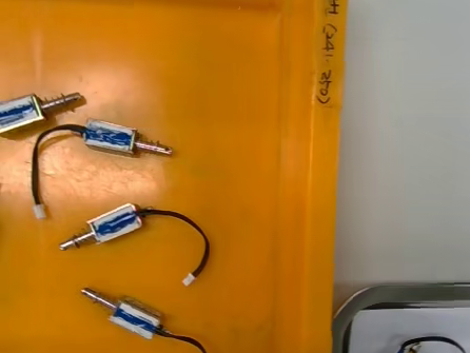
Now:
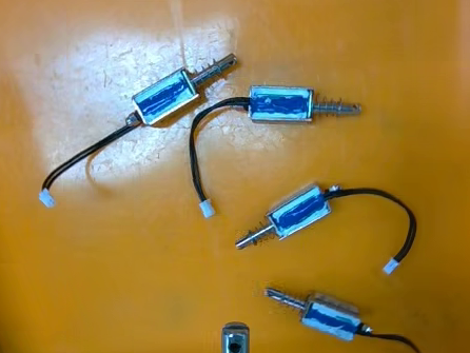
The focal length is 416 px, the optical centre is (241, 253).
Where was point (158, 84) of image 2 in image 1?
[10, 102]
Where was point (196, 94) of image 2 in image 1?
[42, 116]
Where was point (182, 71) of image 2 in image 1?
[33, 96]
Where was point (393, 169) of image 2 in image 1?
[195, 202]
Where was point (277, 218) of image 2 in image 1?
[97, 226]
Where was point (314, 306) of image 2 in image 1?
[121, 306]
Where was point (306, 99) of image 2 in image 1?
[129, 136]
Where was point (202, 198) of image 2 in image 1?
[37, 202]
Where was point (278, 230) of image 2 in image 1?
[97, 236]
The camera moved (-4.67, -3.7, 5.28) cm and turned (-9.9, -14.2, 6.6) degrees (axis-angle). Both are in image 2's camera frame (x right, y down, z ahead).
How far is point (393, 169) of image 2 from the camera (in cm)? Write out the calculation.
Match in image 1: (195, 202)
Lens distortion: small
With the camera's turn undone = (195, 202) rotated by (9.9, 14.2, -6.6) degrees = (289, 126)
Shift in x = 289 - 393 = -104 px
Pixels from centre = 289 - 241 = 48 px
Depth = (focal length * move right - pixels from centre * move ahead) / shift = (416 * (-4.67) - 48 * 5.28) / (-104) = (-1942.72 - 253.44) / (-104) = -2196.16 / (-104) = 21.1 cm
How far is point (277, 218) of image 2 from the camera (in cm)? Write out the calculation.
Match in image 1: (97, 226)
Lens distortion: small
With the camera's turn undone = (97, 226) rotated by (9.9, 14.2, -6.6) degrees = (197, 166)
Shift in x = 197 - 277 = -80 px
Pixels from centre = 197 - 241 = -44 px
Depth = (focal length * move right - pixels from centre * move ahead) / shift = (416 * (-4.67) - (-44) * 5.28) / (-80) = (-1942.72 - (-232.32)) / (-80) = -1710.4 / (-80) = 21.4 cm
